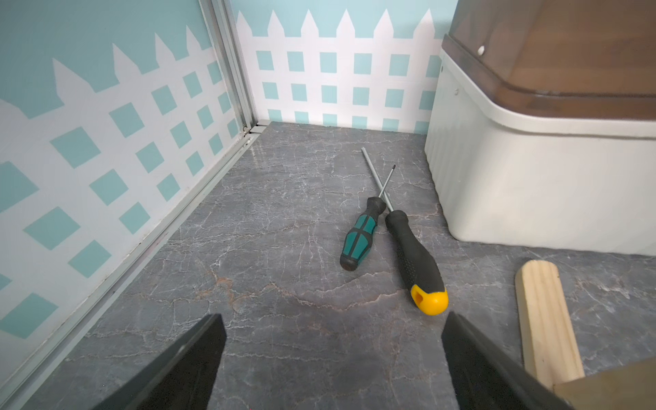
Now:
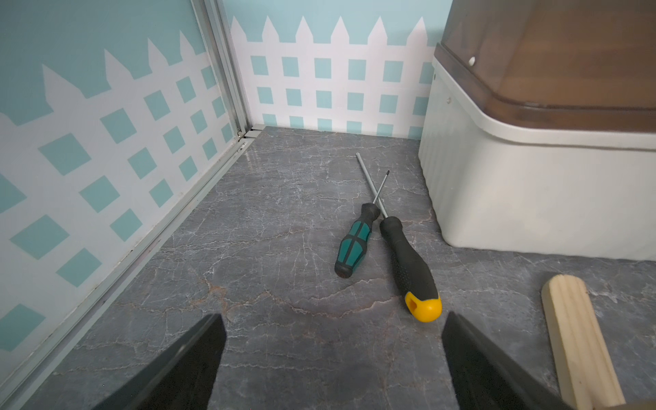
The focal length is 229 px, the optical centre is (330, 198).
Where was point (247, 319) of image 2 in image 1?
[253, 311]
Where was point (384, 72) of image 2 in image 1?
[390, 66]
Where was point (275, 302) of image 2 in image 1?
[281, 294]
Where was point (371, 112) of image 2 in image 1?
[377, 107]
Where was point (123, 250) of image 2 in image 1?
[132, 242]
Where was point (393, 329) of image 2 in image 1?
[398, 321]
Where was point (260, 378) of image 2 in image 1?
[266, 368]
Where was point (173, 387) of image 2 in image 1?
on the gripper
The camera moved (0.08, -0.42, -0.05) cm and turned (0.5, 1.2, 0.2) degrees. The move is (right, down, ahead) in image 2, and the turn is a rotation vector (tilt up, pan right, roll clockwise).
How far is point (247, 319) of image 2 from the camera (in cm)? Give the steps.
In image 1: (253, 311)
Lens distortion: small, but non-square pixels can throw off triangulation
Depth ≈ 19.3 cm
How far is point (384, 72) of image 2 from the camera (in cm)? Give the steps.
In image 1: (390, 66)
Lens distortion: small, but non-square pixels can throw off triangulation
Depth ≈ 37.9 cm
